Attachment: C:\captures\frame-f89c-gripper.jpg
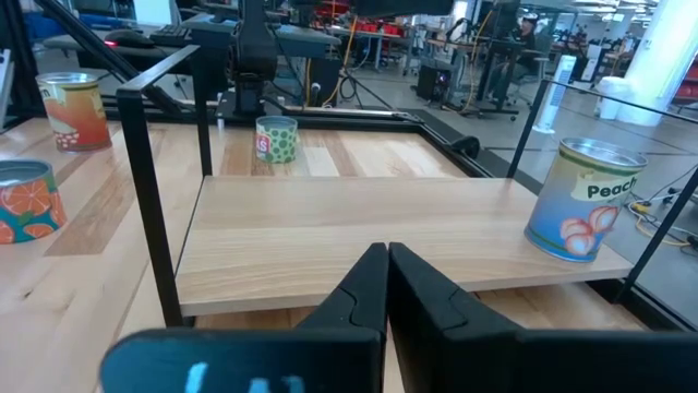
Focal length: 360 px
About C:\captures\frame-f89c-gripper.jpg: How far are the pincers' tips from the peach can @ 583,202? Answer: roughly 27.5 centimeters
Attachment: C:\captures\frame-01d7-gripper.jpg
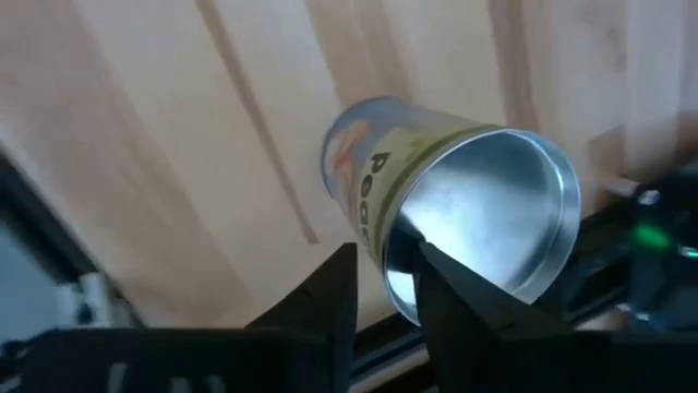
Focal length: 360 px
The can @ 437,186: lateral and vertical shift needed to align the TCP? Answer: right by 1.5 centimeters, up by 2.2 centimeters
